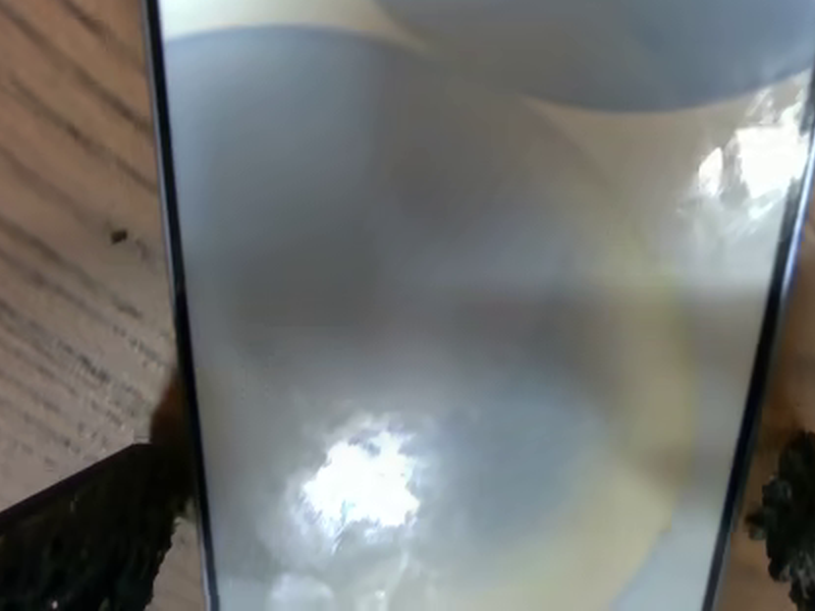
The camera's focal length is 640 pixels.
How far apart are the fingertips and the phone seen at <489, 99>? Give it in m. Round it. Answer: 0.06
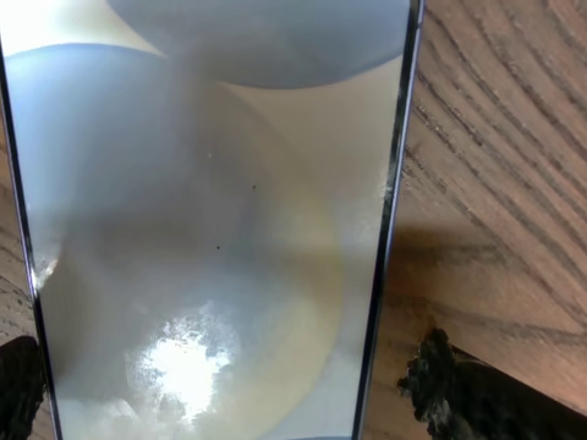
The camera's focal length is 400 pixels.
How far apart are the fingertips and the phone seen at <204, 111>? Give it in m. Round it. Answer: 0.06
